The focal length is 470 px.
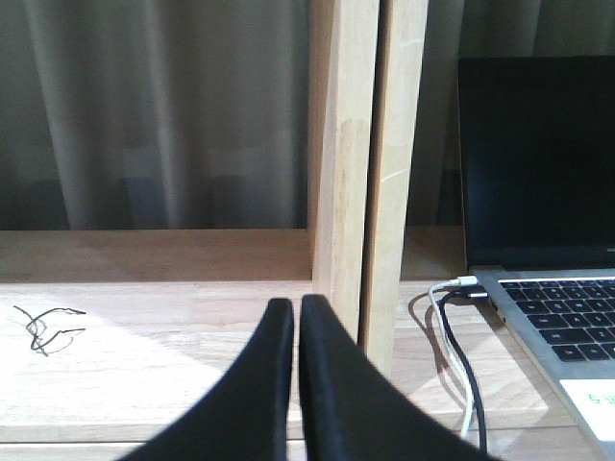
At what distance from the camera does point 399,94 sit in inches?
9.67

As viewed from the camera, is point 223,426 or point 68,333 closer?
point 223,426

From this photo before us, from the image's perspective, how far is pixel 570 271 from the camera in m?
0.472

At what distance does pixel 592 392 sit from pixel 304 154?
1.340 feet

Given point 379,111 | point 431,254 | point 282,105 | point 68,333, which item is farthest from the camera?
point 282,105

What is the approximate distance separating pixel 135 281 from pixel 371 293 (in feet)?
0.906

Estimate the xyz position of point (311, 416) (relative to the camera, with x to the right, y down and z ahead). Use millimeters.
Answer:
(2, 33, 77)

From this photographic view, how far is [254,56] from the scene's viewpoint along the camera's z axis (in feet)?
1.936

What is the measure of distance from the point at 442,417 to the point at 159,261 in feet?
1.044

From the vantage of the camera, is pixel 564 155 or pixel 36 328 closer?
pixel 36 328

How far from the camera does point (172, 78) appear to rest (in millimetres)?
593

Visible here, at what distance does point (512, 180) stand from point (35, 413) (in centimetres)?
46.3

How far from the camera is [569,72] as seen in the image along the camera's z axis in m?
0.495

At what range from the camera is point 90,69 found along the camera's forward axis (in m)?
0.584

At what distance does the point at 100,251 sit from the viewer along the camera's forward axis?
1.749ft

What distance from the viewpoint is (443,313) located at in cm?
40.7

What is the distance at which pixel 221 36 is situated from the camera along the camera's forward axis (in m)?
0.580

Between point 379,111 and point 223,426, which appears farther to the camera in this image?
point 379,111

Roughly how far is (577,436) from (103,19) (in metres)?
0.616

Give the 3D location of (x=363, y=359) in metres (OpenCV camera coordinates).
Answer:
(0.012, 0.027, 0.086)

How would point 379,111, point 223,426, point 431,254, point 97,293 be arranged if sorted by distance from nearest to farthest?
1. point 223,426
2. point 379,111
3. point 97,293
4. point 431,254

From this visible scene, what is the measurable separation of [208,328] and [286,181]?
0.285 m

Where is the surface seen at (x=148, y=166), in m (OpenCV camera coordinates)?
(-0.197, -0.057, 0.633)
